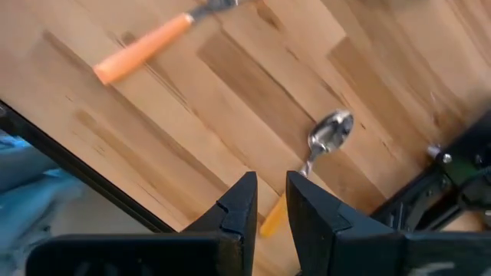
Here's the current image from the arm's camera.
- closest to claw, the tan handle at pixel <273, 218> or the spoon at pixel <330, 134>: the spoon
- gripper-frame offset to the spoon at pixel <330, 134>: 3.3 inches right; 1.7 inches down; 7.2 inches forward
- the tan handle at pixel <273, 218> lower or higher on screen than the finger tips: lower
